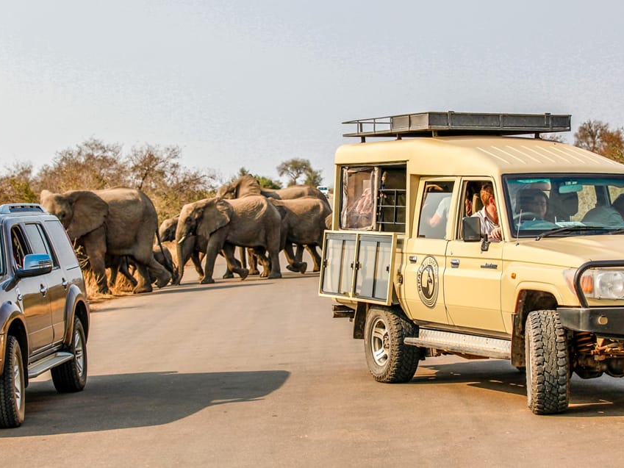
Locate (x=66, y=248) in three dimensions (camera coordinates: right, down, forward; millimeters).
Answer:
(-2790, 167, 13210)

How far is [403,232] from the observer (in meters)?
12.7

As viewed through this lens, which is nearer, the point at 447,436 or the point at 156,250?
the point at 447,436

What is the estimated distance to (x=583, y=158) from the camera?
37.7ft

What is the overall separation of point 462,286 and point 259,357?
4610 millimetres

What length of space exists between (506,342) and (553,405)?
1.13m

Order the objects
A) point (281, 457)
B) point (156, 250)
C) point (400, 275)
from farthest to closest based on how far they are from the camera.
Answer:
point (156, 250) > point (400, 275) > point (281, 457)

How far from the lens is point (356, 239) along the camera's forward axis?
13.1m

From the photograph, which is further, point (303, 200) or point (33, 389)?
point (303, 200)

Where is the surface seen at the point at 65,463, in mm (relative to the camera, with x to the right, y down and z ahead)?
(-1797, 1675, 8458)

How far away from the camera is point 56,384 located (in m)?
12.4

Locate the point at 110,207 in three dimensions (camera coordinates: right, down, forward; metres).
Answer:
(-5.37, -0.71, 30.93)

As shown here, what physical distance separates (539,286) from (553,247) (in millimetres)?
396

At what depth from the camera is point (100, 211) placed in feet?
98.8

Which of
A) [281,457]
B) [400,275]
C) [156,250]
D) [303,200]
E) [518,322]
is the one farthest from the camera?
[303,200]

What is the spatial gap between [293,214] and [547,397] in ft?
98.3

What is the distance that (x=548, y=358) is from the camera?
9.69m

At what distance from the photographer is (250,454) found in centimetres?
860

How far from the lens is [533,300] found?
10.2m

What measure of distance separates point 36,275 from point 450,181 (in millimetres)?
4208

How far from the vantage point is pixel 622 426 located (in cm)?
924

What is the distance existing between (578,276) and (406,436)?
1.88m

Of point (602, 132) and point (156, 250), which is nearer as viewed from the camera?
point (156, 250)
